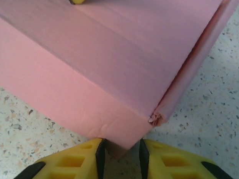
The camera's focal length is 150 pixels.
Relative to the camera, the spot at x=175, y=111 sits at a depth of 4 inches.
The picture puts the spot at x=116, y=109 at a depth of 3 inches.
The camera sees the spot at x=162, y=52 at a depth of 3 inches.
The distance from the camera to the spot at x=111, y=78 comes out to 3 inches.
Between the small crumple at x=157, y=118 and the spot at x=15, y=156, the one that lies farther from the camera is the spot at x=15, y=156.
